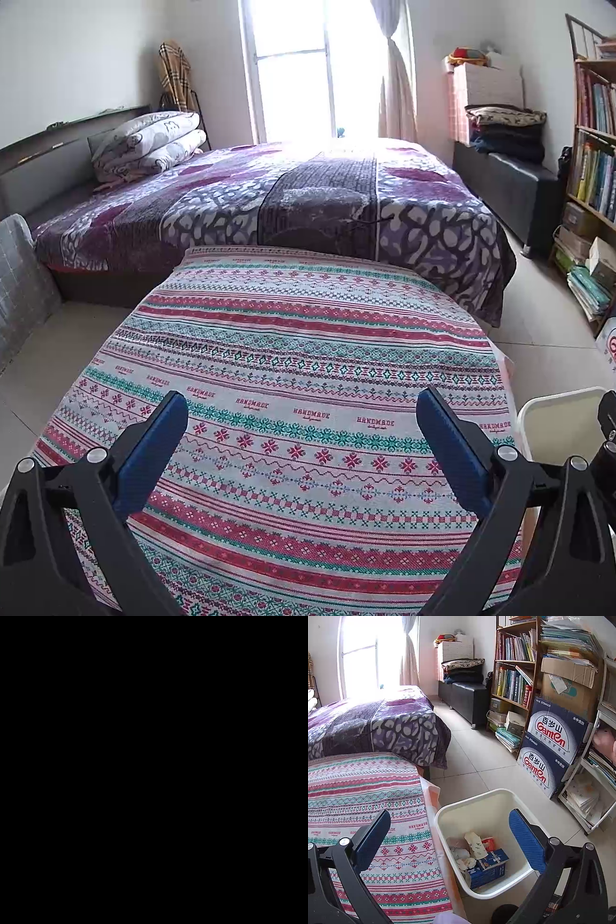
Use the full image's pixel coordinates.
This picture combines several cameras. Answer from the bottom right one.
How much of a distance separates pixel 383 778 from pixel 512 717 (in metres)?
0.901

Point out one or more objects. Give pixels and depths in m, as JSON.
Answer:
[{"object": "small red cup", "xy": [488, 842], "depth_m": 0.469}, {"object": "blue carton", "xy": [490, 872], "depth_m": 0.374}, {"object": "white plastic bin", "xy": [498, 796], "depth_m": 0.385}, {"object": "bookshelf", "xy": [515, 678], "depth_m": 0.863}, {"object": "striped patterned cloth", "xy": [351, 786], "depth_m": 0.328}]

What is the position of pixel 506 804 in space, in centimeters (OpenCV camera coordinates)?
(12.5, 9.5, 38.9)

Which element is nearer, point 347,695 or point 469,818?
point 469,818

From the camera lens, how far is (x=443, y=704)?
6.776ft

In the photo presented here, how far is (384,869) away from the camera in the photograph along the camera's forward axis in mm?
194

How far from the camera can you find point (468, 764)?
0.910m

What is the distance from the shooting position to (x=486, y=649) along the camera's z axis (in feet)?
4.424

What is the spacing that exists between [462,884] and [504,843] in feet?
0.931

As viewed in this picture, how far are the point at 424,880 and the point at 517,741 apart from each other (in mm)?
933

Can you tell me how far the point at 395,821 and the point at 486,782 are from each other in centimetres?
58.7

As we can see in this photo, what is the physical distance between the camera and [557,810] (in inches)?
25.91

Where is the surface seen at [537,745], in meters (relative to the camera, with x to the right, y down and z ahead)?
(0.440, -0.137, 0.762)

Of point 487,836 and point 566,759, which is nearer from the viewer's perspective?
point 487,836

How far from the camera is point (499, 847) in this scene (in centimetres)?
45.8

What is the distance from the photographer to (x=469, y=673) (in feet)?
5.074

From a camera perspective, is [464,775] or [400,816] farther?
[464,775]

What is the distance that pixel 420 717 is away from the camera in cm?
56.1
